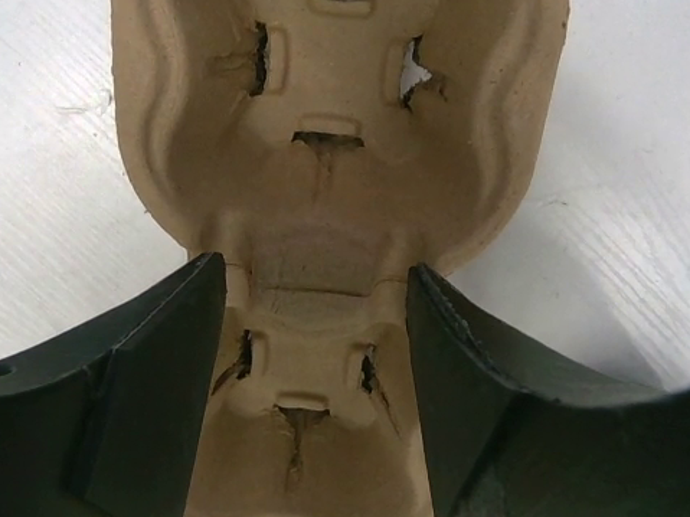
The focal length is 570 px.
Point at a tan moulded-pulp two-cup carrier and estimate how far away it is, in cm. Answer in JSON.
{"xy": [340, 22], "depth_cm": 17.0}
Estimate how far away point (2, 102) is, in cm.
21.1
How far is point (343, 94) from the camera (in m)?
0.18
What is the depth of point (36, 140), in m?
0.21
